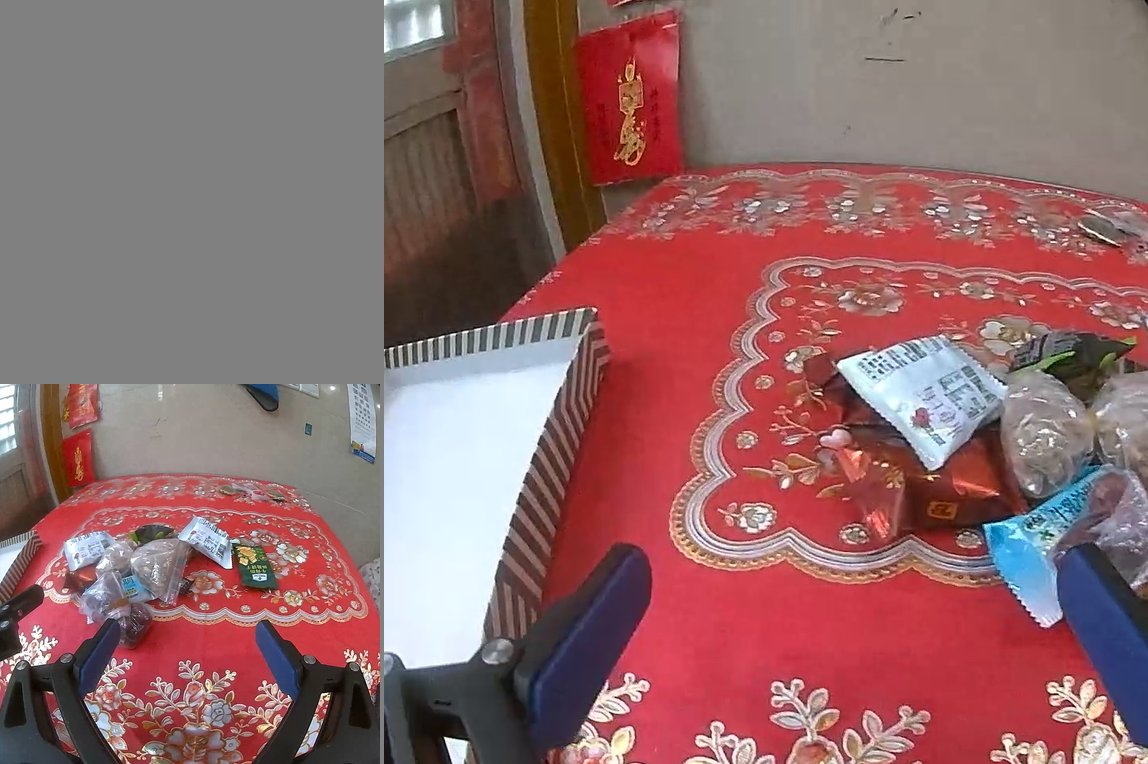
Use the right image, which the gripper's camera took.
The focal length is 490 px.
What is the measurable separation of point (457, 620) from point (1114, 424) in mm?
314

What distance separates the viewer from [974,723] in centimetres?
12.8

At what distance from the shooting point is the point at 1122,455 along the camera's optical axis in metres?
0.167

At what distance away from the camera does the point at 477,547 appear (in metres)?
0.206

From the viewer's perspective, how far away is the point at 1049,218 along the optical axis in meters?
0.460

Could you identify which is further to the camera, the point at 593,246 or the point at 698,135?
the point at 698,135

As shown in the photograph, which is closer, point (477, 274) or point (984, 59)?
point (984, 59)

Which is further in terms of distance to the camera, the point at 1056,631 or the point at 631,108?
the point at 631,108

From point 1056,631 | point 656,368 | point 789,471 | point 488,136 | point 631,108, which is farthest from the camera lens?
point 631,108

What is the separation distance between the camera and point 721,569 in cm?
19.2

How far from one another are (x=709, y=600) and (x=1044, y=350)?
0.206 metres

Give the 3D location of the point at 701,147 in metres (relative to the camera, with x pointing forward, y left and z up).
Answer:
(0.668, 0.108, 0.349)

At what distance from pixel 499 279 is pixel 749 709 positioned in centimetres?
67.2

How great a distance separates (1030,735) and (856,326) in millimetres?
256

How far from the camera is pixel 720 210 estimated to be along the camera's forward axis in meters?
0.513

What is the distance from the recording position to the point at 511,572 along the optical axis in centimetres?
16.4

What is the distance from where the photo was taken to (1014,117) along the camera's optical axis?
533 mm

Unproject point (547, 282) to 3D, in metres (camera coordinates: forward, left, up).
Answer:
(0.422, 0.209, 0.093)

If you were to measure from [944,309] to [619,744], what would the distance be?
32.0cm

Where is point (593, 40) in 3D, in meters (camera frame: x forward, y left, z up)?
(0.582, 0.291, 0.520)

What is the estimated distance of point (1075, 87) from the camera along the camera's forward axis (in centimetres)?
47.5

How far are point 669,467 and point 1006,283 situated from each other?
0.290m

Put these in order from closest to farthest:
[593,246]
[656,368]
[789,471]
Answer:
1. [789,471]
2. [656,368]
3. [593,246]
